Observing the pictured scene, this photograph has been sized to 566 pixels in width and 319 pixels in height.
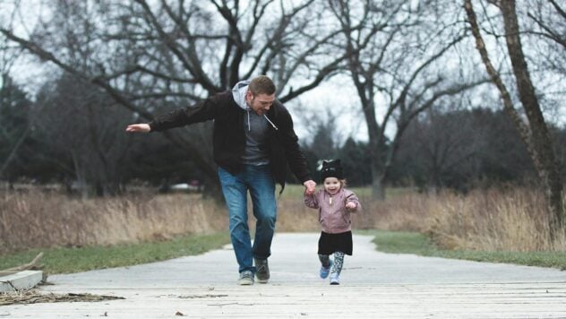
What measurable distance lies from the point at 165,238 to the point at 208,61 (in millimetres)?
32182

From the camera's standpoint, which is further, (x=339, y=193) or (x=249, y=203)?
(x=249, y=203)

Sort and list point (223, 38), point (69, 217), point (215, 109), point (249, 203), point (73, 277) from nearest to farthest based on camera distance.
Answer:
1. point (215, 109)
2. point (73, 277)
3. point (69, 217)
4. point (249, 203)
5. point (223, 38)

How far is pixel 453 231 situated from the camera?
32656 mm

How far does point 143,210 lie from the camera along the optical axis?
3569cm

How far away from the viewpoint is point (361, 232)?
48.3 m

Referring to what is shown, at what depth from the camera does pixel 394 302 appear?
33.2 feet

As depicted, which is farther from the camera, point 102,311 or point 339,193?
point 339,193

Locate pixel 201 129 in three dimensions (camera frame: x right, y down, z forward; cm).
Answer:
(-369, -135, 6931)

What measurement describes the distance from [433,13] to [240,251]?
17840 millimetres

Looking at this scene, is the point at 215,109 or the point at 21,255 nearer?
the point at 215,109

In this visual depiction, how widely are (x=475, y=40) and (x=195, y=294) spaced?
17673mm

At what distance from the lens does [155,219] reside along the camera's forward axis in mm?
35344

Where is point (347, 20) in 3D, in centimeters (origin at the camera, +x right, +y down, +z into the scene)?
(242, -518, 5725)

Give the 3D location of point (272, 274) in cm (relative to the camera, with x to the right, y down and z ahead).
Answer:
(-12, 132, 1764)

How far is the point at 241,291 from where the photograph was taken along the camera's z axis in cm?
1162

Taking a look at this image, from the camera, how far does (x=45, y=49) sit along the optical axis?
53.3 metres

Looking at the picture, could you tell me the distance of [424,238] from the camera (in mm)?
38000

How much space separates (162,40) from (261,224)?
39.9 m

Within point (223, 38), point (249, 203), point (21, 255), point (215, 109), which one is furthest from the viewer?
point (223, 38)

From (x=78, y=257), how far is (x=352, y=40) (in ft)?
113

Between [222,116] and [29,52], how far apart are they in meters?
41.2

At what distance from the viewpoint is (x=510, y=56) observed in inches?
1076
